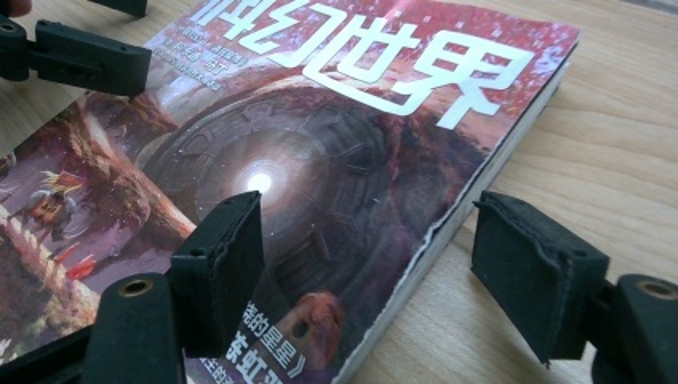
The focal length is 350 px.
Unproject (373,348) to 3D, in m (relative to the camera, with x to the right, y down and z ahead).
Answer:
(0.010, 0.046, 0.103)

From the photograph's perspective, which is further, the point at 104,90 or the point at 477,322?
the point at 104,90

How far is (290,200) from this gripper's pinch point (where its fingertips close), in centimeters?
2.6

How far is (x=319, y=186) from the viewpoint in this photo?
118mm

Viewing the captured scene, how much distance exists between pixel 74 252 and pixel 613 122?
0.667ft

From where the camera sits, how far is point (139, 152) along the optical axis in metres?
0.148

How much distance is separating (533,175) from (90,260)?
0.162 meters

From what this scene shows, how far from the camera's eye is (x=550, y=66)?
10.9cm

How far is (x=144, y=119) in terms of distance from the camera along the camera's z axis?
0.157 meters

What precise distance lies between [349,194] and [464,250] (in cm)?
4.2

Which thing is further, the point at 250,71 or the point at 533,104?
the point at 250,71

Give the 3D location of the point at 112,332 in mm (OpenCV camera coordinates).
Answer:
(-34, 21, 52)

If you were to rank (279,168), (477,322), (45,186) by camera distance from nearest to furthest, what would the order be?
1. (477,322)
2. (279,168)
3. (45,186)

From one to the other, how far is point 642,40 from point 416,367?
0.151 metres

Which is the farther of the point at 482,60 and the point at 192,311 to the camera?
the point at 482,60

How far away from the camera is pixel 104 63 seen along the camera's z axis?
5.89 inches

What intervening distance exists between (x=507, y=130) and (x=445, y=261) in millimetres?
45

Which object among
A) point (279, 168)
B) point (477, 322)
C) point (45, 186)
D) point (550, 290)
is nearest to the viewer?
point (550, 290)

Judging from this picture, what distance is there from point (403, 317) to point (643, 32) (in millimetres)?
146

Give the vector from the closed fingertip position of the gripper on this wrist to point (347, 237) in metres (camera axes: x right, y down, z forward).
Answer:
(-0.006, 0.007, -0.007)

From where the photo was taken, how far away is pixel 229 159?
13.5 centimetres

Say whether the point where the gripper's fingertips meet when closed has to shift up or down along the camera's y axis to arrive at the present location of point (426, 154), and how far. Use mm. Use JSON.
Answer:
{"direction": "up", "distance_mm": 18}

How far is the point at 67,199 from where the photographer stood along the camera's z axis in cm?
14.3

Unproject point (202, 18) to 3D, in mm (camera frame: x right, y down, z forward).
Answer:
(-74, -94, 187)

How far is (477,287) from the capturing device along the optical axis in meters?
0.108

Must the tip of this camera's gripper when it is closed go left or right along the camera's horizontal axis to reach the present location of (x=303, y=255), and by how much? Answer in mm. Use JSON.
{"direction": "left", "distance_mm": 20}

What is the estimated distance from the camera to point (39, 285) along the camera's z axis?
0.413 ft
